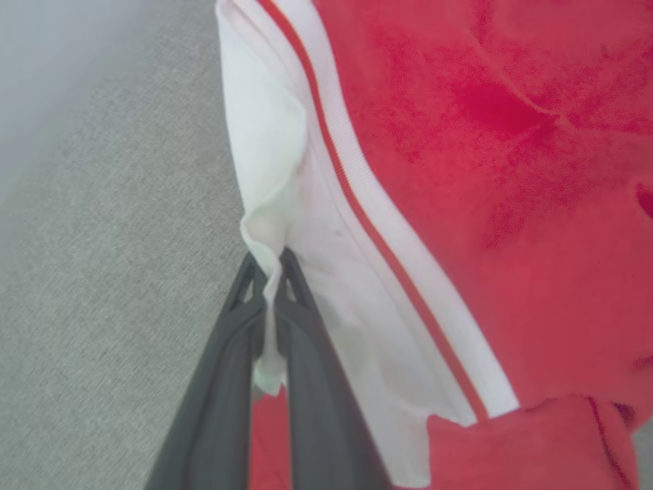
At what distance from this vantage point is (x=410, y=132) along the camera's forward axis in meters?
0.17

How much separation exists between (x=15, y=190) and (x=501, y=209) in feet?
1.00

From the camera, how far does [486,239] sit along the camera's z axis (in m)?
0.16

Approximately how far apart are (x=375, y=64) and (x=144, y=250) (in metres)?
0.16

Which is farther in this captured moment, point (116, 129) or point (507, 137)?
point (116, 129)

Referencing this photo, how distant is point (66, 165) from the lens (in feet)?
0.66

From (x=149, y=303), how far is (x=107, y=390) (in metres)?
0.06

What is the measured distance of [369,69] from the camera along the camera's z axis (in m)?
0.17

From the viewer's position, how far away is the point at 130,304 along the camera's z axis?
0.587ft

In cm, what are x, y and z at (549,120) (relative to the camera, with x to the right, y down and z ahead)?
(10.5, -5.9, 16.7)

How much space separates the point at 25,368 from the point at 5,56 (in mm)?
302

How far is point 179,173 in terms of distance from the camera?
0.19 metres

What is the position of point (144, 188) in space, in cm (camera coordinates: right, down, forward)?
(-11.0, -3.4, 18.8)

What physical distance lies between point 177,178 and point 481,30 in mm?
181

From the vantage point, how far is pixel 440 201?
166mm

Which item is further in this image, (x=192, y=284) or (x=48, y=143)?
(x=48, y=143)

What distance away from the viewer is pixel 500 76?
168mm

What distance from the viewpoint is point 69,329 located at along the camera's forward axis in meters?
0.18

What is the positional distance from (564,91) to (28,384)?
0.34 meters

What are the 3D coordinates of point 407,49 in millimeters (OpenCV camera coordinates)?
(41, -99, 171)

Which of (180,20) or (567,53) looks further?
(180,20)
